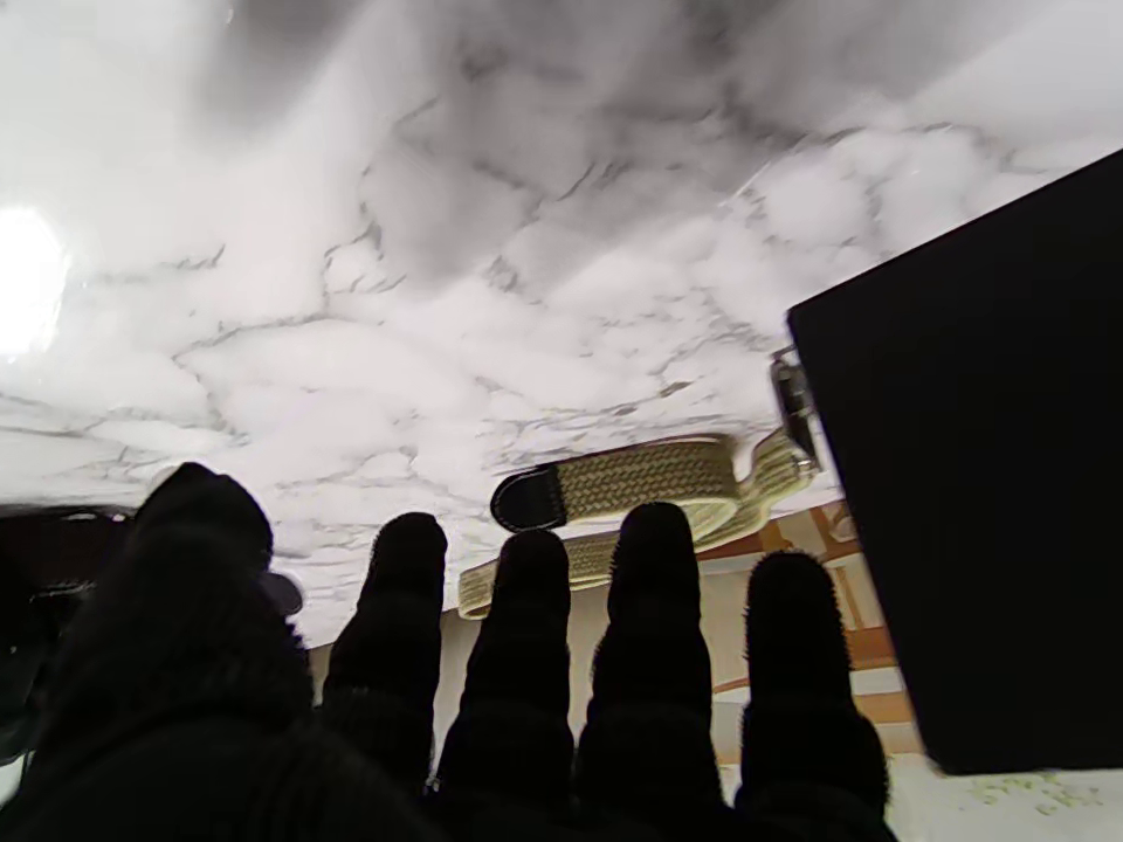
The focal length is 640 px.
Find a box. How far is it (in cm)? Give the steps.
Position in the image: (1046, 444)
Endpoints: (1022, 198), (1022, 772)
Size in pixels = 772 - 198 = 574 px
Physical size ≈ 15.1 cm
Depth = focal length * physical size / size in pixels = 640 * 15.1 / 574 = 16.8 cm
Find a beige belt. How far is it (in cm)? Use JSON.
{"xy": [638, 480], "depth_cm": 31.7}
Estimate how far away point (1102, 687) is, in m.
0.15
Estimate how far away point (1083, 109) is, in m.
0.15
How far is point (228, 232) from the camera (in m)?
0.16
